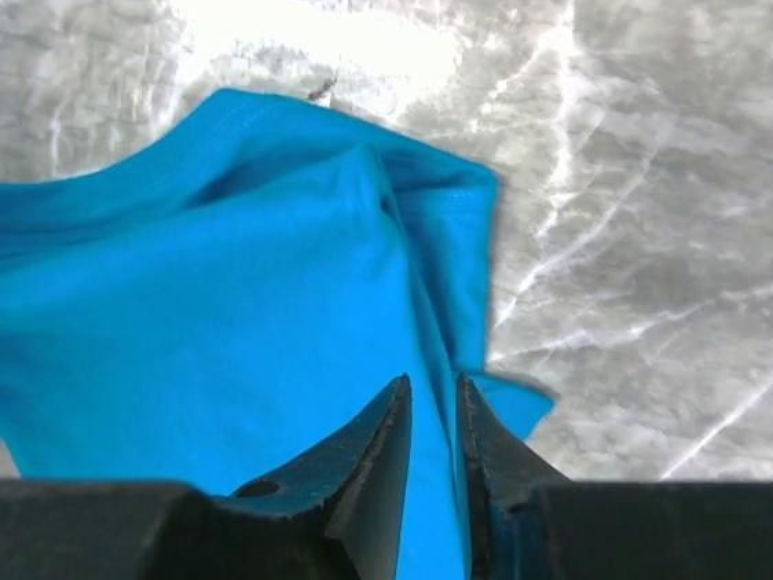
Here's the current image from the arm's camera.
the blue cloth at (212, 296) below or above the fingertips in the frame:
above
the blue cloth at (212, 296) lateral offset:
9.3 centimeters to the left
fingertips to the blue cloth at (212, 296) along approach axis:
6.8 centimeters
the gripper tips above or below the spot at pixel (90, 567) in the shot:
above
